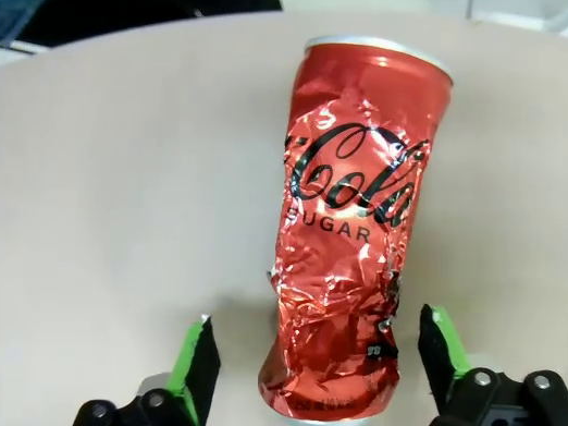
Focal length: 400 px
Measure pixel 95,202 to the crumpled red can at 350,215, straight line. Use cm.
11.3 cm.
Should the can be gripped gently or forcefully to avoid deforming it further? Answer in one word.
Gently
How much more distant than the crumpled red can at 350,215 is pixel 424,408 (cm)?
4.3 cm.
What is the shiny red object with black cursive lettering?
It is a cola drink can.
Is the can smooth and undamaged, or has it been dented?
The can is badly dented and crumpled.
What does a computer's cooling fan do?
It moves air through the computer to carry heat away from its parts.
